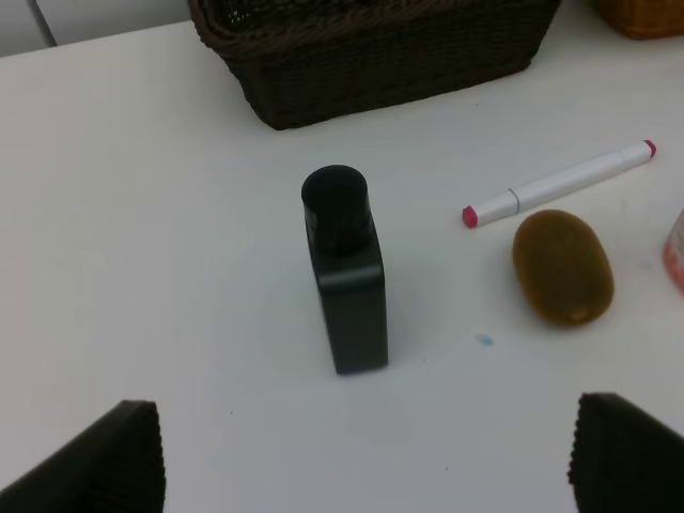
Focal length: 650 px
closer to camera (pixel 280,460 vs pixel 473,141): pixel 280,460
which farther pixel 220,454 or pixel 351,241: pixel 220,454
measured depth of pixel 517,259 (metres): 0.42
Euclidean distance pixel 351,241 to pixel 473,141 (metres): 0.24
